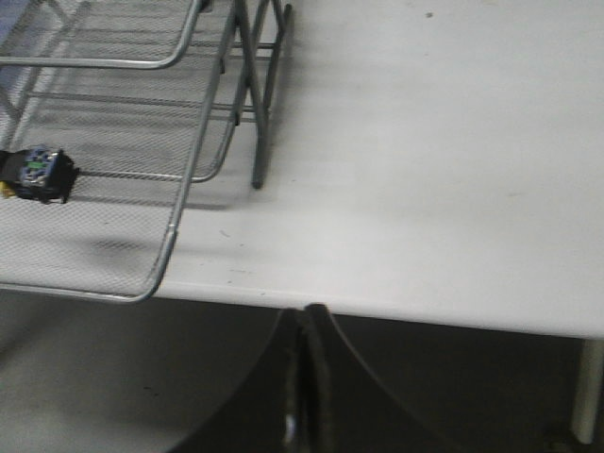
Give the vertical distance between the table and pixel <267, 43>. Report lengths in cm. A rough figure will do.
2 cm
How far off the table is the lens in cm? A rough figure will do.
38 cm
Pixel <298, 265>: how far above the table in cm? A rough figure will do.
0 cm
